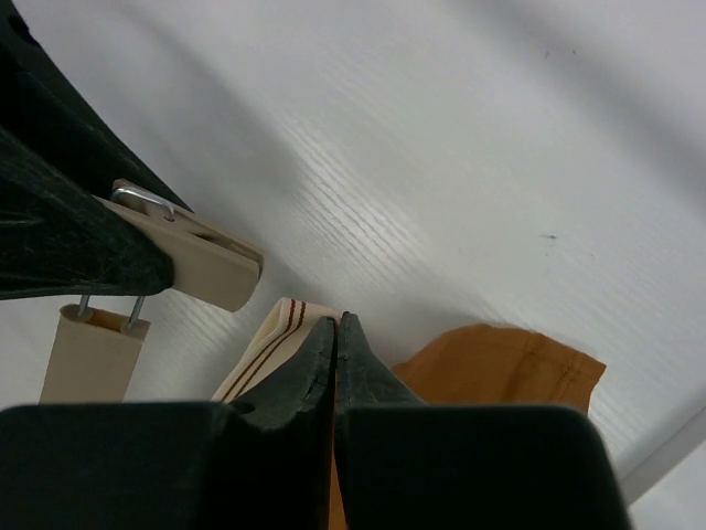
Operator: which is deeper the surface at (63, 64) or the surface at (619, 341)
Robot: The surface at (63, 64), it's more distant.
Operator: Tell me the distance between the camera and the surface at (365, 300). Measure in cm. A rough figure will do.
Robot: Approximately 24 cm.
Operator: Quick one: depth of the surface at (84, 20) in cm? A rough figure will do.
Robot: About 27 cm from the camera.
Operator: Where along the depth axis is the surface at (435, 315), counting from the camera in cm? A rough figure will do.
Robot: Roughly 24 cm.
